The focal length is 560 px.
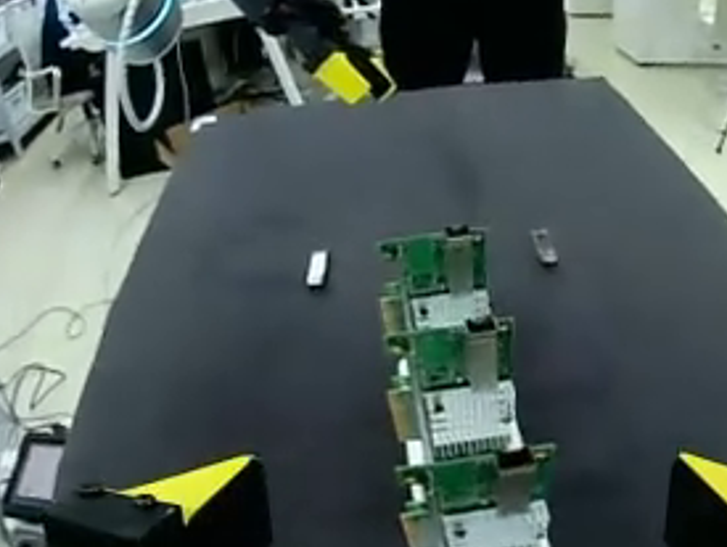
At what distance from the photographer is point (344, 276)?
546mm

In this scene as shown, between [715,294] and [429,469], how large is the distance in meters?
0.36

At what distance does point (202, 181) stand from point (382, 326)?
1.305 ft

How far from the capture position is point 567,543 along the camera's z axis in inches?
12.02

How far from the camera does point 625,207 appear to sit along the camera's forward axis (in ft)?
1.80

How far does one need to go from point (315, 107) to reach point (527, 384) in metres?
0.61

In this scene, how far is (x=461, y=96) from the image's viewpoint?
2.661 ft

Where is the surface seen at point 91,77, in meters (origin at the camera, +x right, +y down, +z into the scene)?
(-1.407, -0.942, 2.445)

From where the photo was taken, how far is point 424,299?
34.6 cm

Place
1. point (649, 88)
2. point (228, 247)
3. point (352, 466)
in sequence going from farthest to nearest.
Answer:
point (649, 88) → point (228, 247) → point (352, 466)

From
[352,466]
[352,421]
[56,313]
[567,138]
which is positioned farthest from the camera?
[56,313]

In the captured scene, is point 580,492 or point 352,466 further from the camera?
point 352,466

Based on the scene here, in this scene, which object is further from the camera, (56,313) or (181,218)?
(56,313)

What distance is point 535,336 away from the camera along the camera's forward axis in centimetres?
44.0

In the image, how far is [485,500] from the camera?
0.23 metres

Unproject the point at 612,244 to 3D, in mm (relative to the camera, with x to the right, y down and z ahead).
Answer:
(241, -29, 509)

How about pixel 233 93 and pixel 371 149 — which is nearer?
pixel 371 149

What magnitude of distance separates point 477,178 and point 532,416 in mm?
329

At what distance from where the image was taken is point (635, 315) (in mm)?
434

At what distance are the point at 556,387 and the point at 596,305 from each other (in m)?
0.10

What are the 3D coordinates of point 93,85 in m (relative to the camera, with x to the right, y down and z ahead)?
(-1.384, -0.900, 2.449)

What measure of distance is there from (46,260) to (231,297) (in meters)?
2.10

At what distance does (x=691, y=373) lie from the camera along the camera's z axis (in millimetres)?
375
